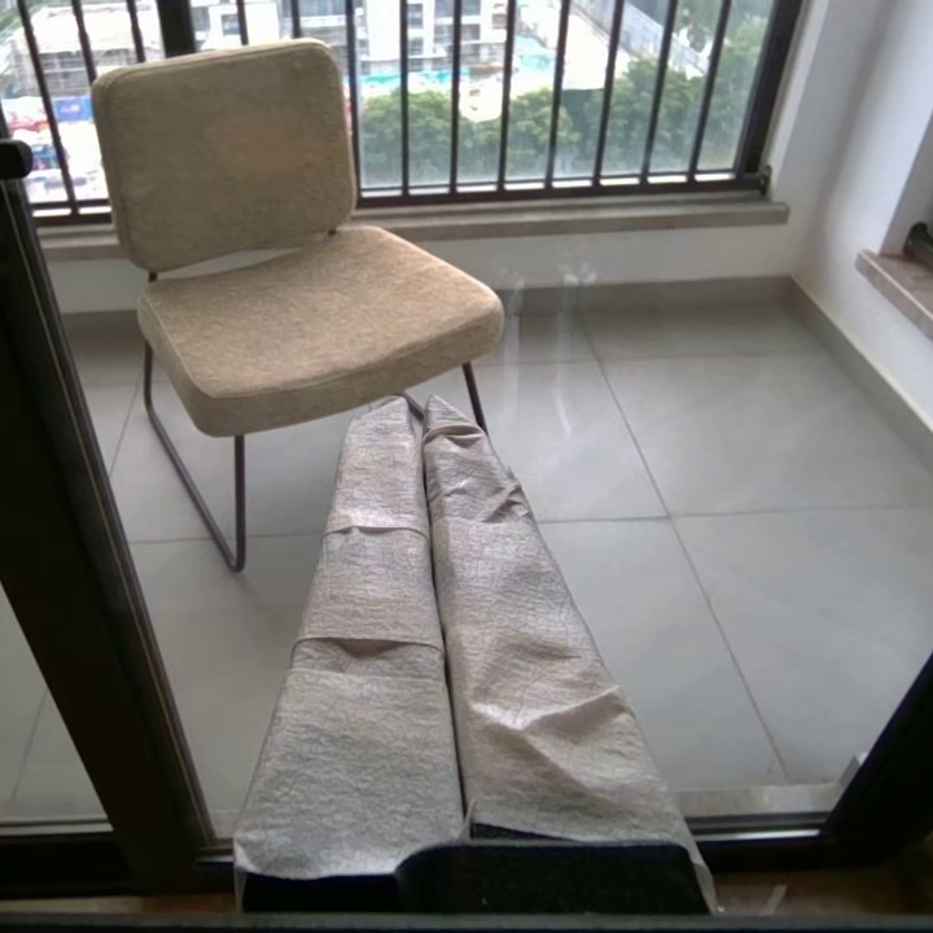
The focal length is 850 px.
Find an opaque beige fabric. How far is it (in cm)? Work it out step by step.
Pixel: (299, 334)
Edges: (164, 368), (481, 283)
Size in pixels = √((481 − 164)² + (368 − 283)²) = 328 px
Real size ≈ 61.8 cm
Depth = focal length × real size ÷ size in pixels = 850 × 61.8 ÷ 328 = 160.2 cm
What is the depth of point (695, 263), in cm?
223.7
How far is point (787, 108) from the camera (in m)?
2.047
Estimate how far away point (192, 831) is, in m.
1.070
